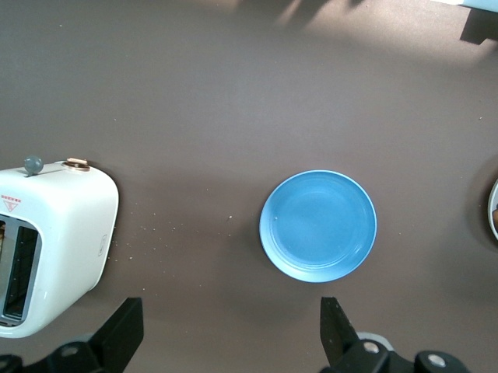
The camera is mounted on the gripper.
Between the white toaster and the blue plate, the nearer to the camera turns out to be the white toaster.
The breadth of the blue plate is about 20 centimetres.
